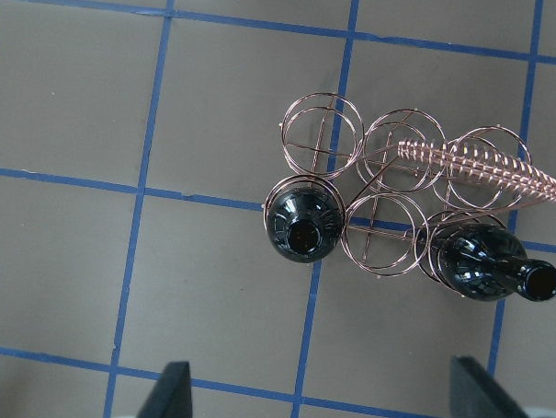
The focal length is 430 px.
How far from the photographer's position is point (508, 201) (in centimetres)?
54.4

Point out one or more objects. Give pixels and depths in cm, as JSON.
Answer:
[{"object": "wine basket", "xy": [468, 162], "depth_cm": 23.1}]

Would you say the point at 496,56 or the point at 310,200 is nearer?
the point at 310,200

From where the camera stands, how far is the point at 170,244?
0.566m

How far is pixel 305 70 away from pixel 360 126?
103mm

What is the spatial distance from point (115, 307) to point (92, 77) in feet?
1.010

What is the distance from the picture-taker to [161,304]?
0.566m

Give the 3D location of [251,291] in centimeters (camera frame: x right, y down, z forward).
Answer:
(-3.5, 10.8, 55.9)

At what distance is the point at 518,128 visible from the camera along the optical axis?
0.544 metres

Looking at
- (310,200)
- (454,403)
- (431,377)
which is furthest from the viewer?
(431,377)

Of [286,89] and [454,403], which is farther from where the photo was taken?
[286,89]

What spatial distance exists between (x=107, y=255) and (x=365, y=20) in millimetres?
459

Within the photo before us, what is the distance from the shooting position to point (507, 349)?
1.768 feet

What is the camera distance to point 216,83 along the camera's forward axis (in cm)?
56.7

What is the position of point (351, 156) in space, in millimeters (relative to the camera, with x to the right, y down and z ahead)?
(95, -69, 553)

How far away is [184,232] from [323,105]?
24.8 centimetres

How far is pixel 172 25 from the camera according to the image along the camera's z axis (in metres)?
0.571

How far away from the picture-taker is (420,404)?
54.4 centimetres
